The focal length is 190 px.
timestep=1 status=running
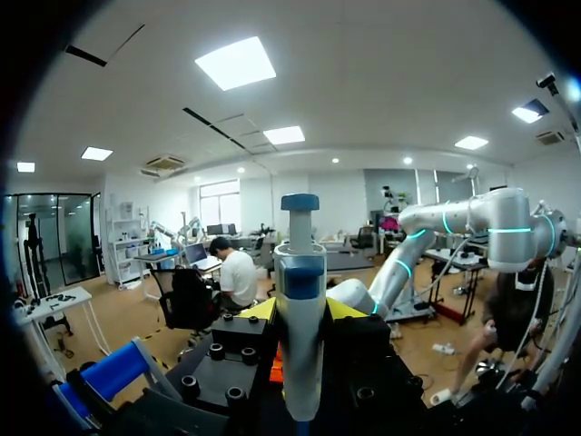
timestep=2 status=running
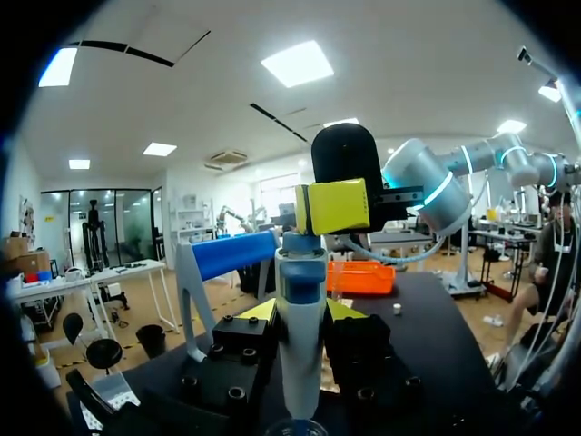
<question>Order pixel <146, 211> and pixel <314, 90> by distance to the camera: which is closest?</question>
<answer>pixel <314, 90></answer>
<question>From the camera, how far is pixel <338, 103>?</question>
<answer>7.5 ft</answer>
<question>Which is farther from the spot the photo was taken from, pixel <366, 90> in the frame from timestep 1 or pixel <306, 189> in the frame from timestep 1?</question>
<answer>pixel <306, 189> in the frame from timestep 1</answer>
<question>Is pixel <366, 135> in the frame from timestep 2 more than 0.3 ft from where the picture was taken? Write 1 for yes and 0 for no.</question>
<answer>1</answer>
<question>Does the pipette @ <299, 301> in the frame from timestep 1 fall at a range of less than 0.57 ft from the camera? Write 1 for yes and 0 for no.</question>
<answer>1</answer>
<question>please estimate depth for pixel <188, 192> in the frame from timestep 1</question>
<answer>18.6 ft</answer>
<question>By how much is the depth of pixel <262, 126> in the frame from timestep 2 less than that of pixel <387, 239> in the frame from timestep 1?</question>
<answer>4.7 ft</answer>
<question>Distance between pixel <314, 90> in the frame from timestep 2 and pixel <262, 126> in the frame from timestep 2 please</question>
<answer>4.0 ft</answer>
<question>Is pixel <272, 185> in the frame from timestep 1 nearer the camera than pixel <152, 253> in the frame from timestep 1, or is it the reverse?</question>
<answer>pixel <152, 253> in the frame from timestep 1</answer>
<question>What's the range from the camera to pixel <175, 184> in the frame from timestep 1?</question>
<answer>16.1 ft</answer>
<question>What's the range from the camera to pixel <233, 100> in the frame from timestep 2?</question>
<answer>6.6 ft</answer>
